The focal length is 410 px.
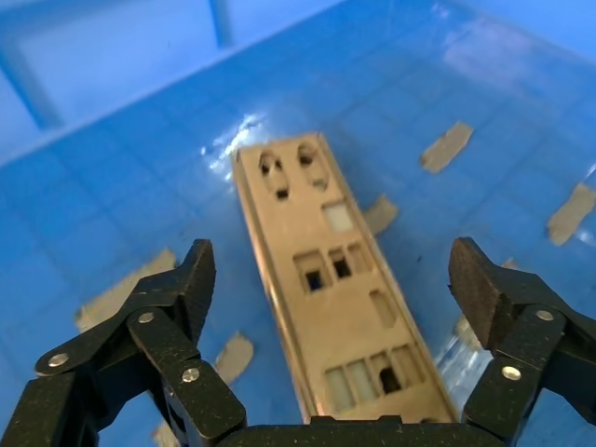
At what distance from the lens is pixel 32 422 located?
0.079 meters

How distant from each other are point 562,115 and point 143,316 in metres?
0.278

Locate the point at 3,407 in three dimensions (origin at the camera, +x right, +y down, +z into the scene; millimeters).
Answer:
(-132, 83, 181)

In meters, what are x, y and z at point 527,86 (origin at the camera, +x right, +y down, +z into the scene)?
(0.158, -0.095, 0.276)

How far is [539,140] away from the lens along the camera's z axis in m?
0.249

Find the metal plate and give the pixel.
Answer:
[331,290]

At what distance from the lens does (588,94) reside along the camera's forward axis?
269mm

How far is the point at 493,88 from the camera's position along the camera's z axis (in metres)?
0.278

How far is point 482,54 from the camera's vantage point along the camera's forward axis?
29.9 cm

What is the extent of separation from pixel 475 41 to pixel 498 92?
0.059 m

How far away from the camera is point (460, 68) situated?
29.2 centimetres

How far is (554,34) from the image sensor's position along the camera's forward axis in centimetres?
28.9

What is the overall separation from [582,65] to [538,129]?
7.9cm

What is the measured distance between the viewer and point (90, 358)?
0.097m

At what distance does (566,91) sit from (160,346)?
30.2 centimetres
